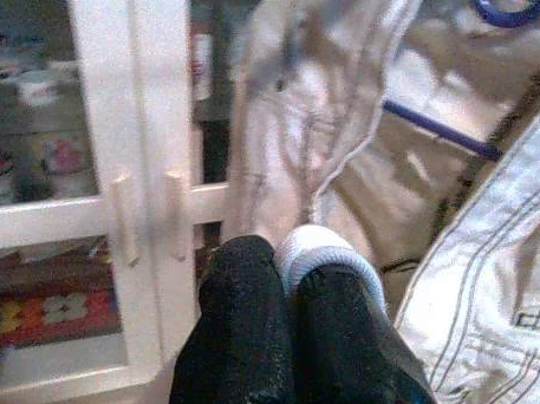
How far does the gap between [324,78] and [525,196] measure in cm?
13.0

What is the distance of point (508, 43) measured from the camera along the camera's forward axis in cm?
25.5

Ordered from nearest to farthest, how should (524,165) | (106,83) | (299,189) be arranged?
(524,165)
(299,189)
(106,83)

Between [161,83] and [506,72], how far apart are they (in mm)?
405

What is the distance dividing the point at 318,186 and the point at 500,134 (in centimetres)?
9.6

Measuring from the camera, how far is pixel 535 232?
0.225 m

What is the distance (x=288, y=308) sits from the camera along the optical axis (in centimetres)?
8.1

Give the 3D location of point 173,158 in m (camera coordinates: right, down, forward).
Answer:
(-0.127, -0.055, 0.624)

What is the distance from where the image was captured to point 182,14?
0.535 meters

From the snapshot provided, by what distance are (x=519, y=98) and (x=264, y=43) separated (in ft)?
0.538

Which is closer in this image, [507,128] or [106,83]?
[507,128]

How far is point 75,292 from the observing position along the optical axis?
93.5 centimetres

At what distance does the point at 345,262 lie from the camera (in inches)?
3.18

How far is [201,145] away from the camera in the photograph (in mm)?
636

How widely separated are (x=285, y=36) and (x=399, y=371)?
29.4 cm

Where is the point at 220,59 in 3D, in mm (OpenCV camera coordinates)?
(-73, -205, 703)

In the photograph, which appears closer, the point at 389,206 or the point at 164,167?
the point at 389,206

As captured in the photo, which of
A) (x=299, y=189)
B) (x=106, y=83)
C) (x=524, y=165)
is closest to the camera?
(x=524, y=165)

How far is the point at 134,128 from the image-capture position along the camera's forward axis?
0.586m

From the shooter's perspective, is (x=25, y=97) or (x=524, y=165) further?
(x=25, y=97)

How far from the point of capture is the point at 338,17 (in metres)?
0.292

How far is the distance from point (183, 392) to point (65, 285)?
95.1cm

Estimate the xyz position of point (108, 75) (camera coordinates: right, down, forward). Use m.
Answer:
(-0.185, -0.144, 0.545)
